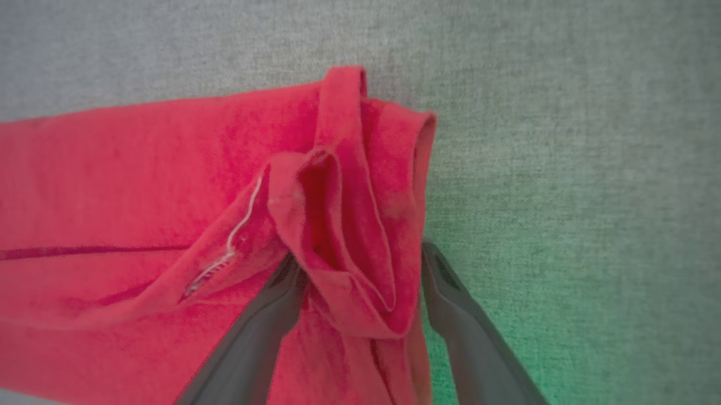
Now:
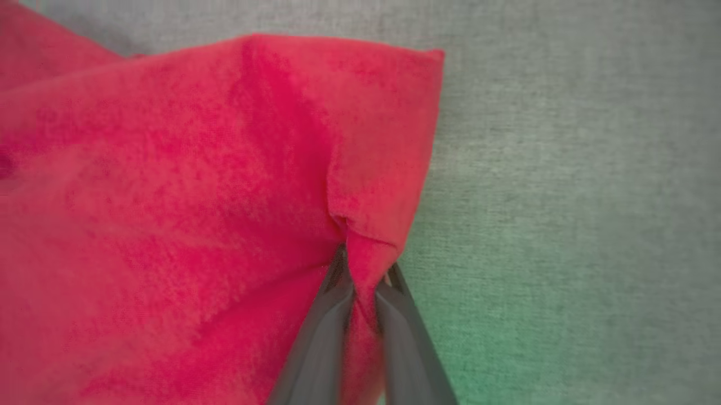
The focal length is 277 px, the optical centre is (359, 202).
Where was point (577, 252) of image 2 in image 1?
[625, 316]
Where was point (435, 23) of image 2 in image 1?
[451, 55]
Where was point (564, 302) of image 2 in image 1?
[610, 370]
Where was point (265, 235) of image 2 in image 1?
hidden
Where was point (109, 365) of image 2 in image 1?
out of view
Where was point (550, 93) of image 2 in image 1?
[591, 131]
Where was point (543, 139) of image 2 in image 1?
[584, 185]
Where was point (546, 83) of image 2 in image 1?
[585, 119]
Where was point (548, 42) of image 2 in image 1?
[586, 70]
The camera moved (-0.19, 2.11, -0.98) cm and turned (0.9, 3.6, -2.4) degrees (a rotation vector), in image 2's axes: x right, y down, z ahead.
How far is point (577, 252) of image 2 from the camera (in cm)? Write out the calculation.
Match in image 1: (625, 316)
Lens distortion: too large to triangulate
Depth by eye ≈ 9.3 cm
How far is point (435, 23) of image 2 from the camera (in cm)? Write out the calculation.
Match in image 1: (451, 55)
Lens distortion: small
Without the rotation = (451, 55) rotated by (-0.9, -3.6, 2.4) degrees = (437, 67)
Parallax in y = 67 − 23 = 44 px
Pixels from centre = 67 − 202 = -135 px
Depth = (focal length × move down − pixels from centre × move ahead) / parallax = (277 × 2.11 − (-135) × (-0.98)) / 44 = (584.47 − 132.3) / 44 = 452.17 / 44 = 10.3 cm
